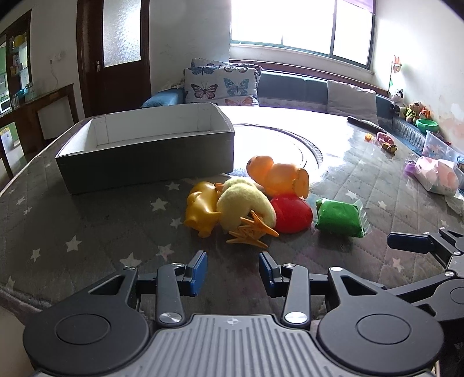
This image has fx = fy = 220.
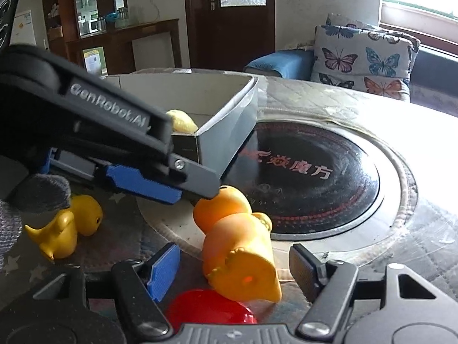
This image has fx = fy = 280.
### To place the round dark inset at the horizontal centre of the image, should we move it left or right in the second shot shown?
Left

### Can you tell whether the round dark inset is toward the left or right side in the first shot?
Left

